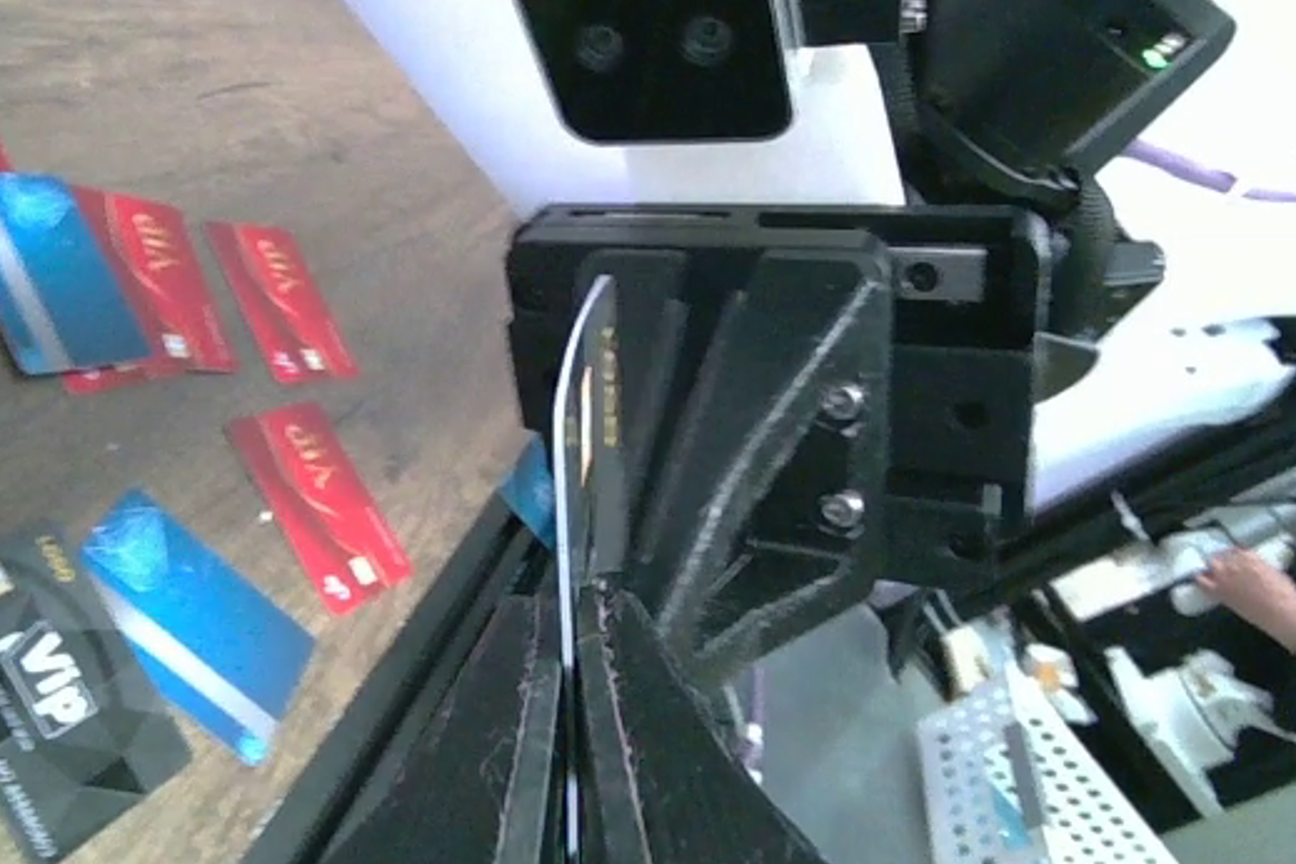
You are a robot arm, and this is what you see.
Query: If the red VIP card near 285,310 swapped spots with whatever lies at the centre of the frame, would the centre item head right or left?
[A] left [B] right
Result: A
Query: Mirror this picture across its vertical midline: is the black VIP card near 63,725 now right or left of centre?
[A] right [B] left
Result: A
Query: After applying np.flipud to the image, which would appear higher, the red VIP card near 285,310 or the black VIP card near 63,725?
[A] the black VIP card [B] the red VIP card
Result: A
